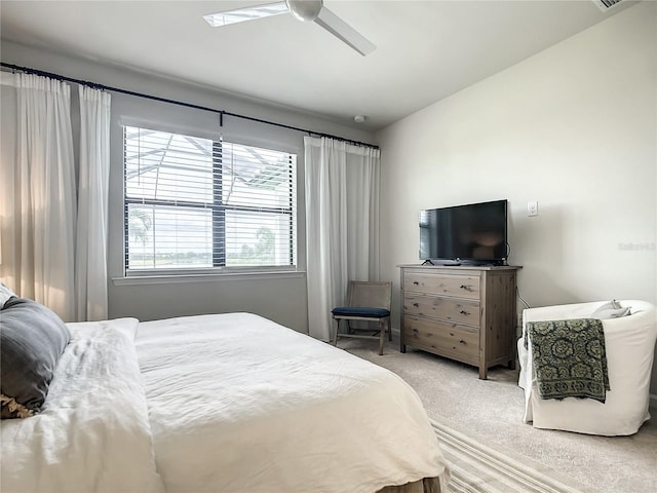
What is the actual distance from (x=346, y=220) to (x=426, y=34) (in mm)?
2199

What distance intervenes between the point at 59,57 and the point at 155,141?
0.93 m

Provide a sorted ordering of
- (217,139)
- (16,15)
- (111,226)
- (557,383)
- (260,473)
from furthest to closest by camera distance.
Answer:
(217,139), (111,226), (16,15), (557,383), (260,473)

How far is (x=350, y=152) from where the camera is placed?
14.5 ft

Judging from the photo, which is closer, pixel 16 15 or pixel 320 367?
pixel 320 367

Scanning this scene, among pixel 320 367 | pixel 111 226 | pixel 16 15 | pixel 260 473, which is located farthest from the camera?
pixel 111 226

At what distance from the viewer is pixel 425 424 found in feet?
4.12

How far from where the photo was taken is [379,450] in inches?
43.6

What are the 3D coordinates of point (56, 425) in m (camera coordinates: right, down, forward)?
(-0.69, 0.46, 0.86)

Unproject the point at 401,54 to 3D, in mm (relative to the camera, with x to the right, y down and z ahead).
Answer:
(623, -1625, 2881)

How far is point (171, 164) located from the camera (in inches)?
132

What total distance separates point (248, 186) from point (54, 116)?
5.67 ft

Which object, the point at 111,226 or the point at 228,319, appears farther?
the point at 111,226

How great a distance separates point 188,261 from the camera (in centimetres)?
341

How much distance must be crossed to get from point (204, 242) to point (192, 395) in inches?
102

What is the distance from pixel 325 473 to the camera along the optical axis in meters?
1.01

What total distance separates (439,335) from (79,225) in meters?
3.32

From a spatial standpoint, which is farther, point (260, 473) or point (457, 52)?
point (457, 52)

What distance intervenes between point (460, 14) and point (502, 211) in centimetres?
156

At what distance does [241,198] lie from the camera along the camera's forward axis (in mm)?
3746

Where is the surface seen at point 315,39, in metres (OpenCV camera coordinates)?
(-0.10, -1.62, 2.66)

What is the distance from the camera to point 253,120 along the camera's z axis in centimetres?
378

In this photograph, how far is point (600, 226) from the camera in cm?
256
